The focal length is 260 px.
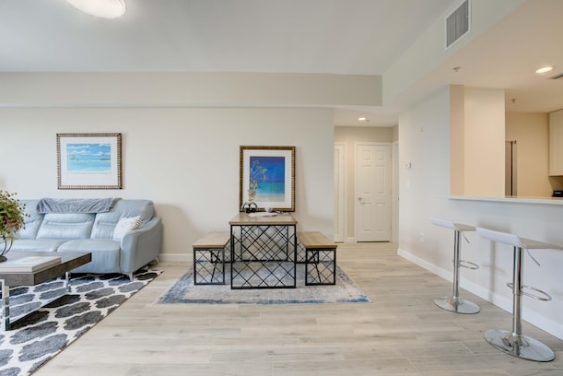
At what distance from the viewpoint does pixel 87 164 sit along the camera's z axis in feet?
13.2

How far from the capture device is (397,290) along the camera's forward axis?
2.88 metres

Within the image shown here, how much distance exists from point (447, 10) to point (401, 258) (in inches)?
130

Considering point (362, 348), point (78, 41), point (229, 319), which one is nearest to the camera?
point (362, 348)

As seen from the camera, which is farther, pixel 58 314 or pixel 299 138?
pixel 299 138

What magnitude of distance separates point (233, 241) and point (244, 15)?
2687mm

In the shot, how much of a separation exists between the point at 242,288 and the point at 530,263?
2722mm

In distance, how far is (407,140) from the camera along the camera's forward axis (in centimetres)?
411

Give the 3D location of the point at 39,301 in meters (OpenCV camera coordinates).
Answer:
(-2.42, 1.14, 2.59)

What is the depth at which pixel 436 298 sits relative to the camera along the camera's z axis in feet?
8.85

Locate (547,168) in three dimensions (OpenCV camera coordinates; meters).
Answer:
(4.68, -0.35, 4.55)

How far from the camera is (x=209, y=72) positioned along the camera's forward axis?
3.82 m

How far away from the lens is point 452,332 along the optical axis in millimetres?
2074

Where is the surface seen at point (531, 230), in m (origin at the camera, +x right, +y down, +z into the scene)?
(2.12, 0.36, 2.20)

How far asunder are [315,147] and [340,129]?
159 centimetres

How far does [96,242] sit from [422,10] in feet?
14.5

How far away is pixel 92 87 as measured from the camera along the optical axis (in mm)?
3802

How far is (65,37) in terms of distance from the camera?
2.93m

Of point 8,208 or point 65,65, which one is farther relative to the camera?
point 65,65

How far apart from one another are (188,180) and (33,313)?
2.27 meters

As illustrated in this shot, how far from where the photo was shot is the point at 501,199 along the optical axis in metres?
2.38

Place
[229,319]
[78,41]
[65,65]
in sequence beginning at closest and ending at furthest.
[229,319] → [78,41] → [65,65]
